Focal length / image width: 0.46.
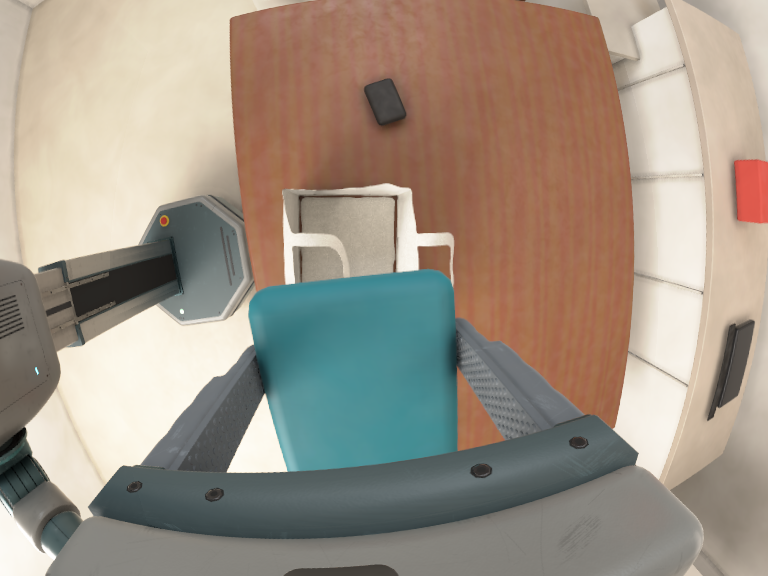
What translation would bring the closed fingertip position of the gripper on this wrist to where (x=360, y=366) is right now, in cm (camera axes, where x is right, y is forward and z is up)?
(0.4, -3.0, -0.2)

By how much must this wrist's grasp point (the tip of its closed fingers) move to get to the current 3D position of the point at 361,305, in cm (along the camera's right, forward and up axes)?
(0.5, -3.6, 2.9)

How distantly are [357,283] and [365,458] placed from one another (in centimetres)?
10.2

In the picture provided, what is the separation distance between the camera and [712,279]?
822 mm

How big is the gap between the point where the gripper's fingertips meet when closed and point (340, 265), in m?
0.714

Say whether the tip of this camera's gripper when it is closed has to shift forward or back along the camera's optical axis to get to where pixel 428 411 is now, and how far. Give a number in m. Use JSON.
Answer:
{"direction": "back", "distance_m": 0.022}

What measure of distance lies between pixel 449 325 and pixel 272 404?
105 mm

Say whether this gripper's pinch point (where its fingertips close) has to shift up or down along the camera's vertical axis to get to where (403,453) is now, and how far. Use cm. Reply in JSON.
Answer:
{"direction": "down", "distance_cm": 5.9}

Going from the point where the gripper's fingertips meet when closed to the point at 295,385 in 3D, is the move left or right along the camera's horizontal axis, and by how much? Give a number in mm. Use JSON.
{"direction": "left", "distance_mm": 31}

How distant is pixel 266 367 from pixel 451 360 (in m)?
0.097

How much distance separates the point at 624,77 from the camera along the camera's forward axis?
1.040 m

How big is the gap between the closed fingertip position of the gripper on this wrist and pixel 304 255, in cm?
72.5

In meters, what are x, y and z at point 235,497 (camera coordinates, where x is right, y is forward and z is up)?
(-0.032, 0.061, -0.045)

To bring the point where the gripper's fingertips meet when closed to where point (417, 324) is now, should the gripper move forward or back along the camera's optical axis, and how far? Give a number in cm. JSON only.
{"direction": "back", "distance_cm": 3.2}

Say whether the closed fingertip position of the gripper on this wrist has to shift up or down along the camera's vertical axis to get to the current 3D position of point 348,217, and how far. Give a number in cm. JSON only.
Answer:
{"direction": "up", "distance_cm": 21.8}

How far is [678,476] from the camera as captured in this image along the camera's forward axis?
3.380ft

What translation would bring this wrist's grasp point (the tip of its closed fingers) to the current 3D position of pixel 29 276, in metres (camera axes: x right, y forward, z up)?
(-0.623, 0.193, 0.058)

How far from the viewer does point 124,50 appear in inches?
50.09

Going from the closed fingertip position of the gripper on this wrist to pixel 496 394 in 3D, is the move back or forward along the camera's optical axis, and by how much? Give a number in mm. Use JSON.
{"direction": "back", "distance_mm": 76}

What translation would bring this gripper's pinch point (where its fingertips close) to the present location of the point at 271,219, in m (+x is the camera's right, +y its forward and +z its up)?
(-0.277, 0.661, 0.216)
